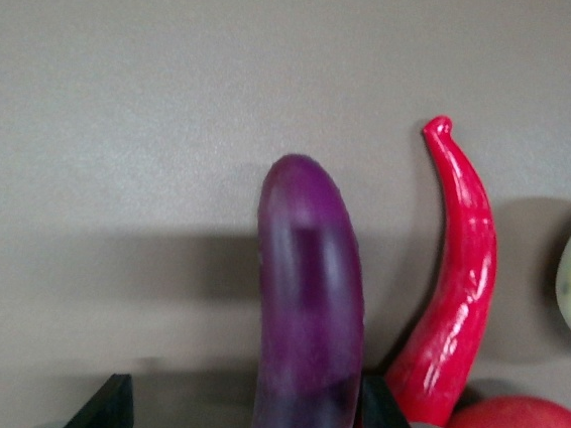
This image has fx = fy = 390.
**Question:** Distance-wise, which is closer to the fingertips: the red fruit near (x=536, y=425) or the eggplant near (x=309, y=267)?
**Answer:** the eggplant

